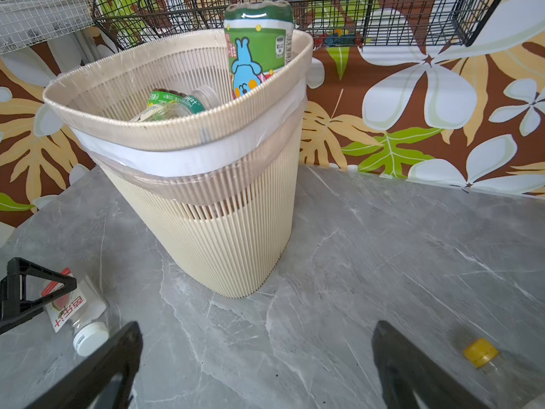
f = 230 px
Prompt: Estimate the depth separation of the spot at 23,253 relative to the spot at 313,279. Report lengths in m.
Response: 0.064 metres

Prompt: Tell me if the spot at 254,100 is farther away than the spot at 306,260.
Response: no

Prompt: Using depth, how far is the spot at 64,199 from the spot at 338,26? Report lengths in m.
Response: 0.738 metres

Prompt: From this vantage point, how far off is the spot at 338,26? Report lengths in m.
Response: 0.418 metres

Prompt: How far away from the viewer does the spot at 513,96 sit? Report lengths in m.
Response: 0.413 metres

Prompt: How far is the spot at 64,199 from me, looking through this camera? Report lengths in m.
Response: 0.562 metres

